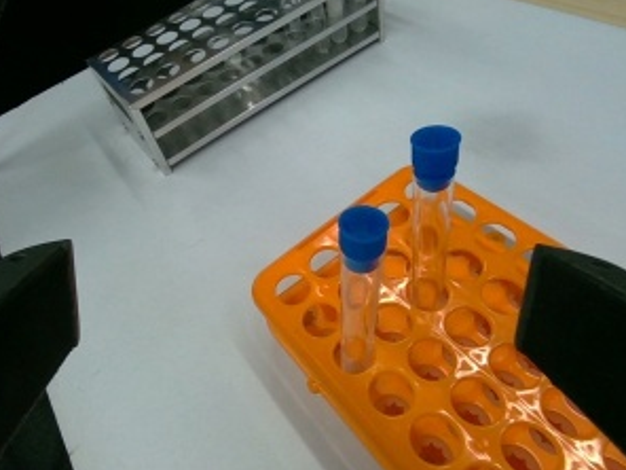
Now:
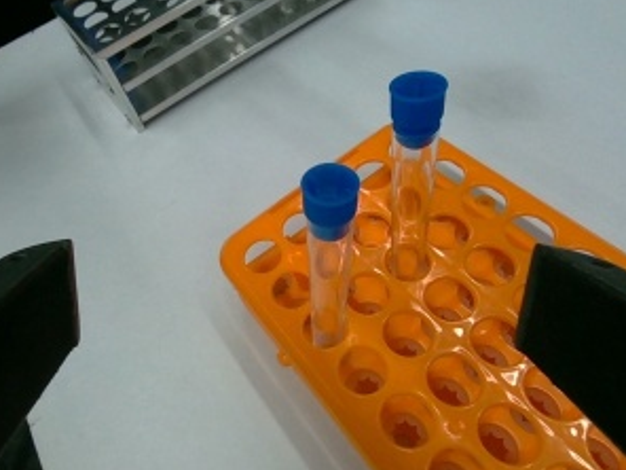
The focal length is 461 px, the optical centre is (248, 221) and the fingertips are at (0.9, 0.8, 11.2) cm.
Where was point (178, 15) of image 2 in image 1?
[205, 69]
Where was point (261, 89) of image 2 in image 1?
[279, 136]
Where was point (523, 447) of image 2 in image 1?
[545, 468]
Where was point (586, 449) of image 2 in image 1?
[604, 468]
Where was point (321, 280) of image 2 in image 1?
[350, 310]
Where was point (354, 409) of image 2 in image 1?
[384, 430]
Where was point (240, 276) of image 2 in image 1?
[271, 308]
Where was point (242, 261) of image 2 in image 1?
[273, 294]
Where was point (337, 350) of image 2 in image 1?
[366, 375]
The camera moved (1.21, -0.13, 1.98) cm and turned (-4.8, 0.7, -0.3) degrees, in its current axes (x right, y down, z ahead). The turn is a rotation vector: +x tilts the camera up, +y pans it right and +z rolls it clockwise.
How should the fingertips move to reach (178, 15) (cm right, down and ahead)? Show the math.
Same point in image 1: (205, 69)
Lens distortion: small
With the camera's turn undone = (205, 69) rotated by (4.8, -0.7, 0.3) degrees = (199, 24)
Parallax in x = 199 - 178 = 21 px
Pixels from centre = 199 - 248 = -49 px
Depth = (focal length * move right - pixels from centre * move ahead) / parallax = (461 * 1.21 - (-49) * 1.98) / 21 = (557.81 - (-97.02)) / 21 = 654.83 / 21 = 31.2 cm
Right of the camera = (x - centre x) * depth / focal length = (178 - 248) * 31.2 / 461 = -4.7 cm
Down from the camera = (y - centre y) * depth / focal length = (15 - 221) * 31.2 / 461 = -13.9 cm
From the fingertips = (right, down, depth) - fingertips = (-4.7, -13.9, 31.2) - (0.9, 0.8, 11.2) = (-5.6, -14.7, 20.0) cm
Would the fingertips close on that exact spot? no
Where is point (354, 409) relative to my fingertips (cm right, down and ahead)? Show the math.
Same point in image 1: (384, 430)
Lens distortion: small
With the camera's turn undone = (384, 430) rotated by (4.8, -0.7, 0.3) degrees = (373, 385)
Parallax in y = 385 - 409 = -24 px
Pixels from centre = 385 - 221 = 164 px
Depth = (focal length * move down - pixels from centre * move ahead) / parallax = (461 * (-0.13) - 164 * 1.98) / (-24) = (-59.93 - 324.72) / (-24) = -384.65 / (-24) = 16.0 cm
Right of the camera = (x - centre x) * depth / focal length = (354 - 248) * 16.0 / 461 = 3.7 cm
Down from the camera = (y - centre y) * depth / focal length = (409 - 221) * 16.0 / 461 = 6.5 cm
From the fingertips = (right, down, depth) - fingertips = (3.7, 6.5, 16.0) - (0.9, 0.8, 11.2) = (2.8, 5.7, 4.8) cm
Would the fingertips close on that exact spot? no
